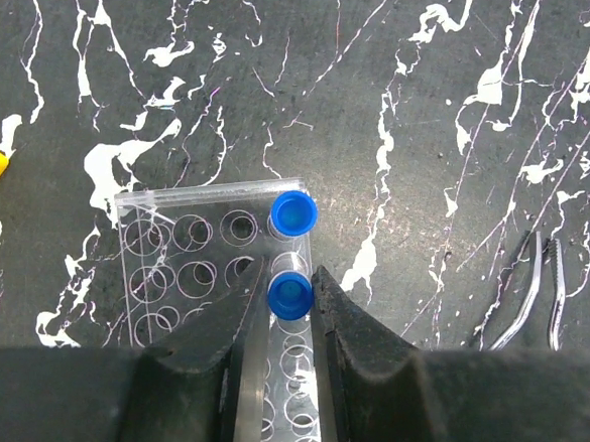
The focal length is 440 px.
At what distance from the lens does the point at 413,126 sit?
212 millimetres

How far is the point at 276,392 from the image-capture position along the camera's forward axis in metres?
0.206

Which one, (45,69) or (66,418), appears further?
(45,69)

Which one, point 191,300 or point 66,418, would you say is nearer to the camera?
point 66,418

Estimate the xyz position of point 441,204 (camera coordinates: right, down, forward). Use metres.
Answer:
(0.071, -0.008, 0.213)

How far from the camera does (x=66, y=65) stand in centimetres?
20.3

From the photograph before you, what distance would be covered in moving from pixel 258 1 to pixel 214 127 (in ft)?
0.211

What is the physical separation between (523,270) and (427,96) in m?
0.099

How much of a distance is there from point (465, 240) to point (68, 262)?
190 mm

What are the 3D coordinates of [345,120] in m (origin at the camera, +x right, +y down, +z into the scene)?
(0.024, -0.048, 0.210)

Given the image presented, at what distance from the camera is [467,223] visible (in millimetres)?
213

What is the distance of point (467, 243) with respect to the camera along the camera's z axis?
21.3cm

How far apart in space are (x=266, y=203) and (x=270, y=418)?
0.102m

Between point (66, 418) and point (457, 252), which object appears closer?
point (66, 418)

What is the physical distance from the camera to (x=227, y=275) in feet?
0.672

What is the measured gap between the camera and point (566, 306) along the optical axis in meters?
0.216

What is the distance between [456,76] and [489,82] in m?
0.017

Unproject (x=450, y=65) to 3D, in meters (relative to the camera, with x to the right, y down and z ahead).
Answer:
(0.076, -0.076, 0.213)

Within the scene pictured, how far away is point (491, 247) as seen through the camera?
0.214 m

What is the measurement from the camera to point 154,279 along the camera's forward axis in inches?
8.01

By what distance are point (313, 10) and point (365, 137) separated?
0.066 m
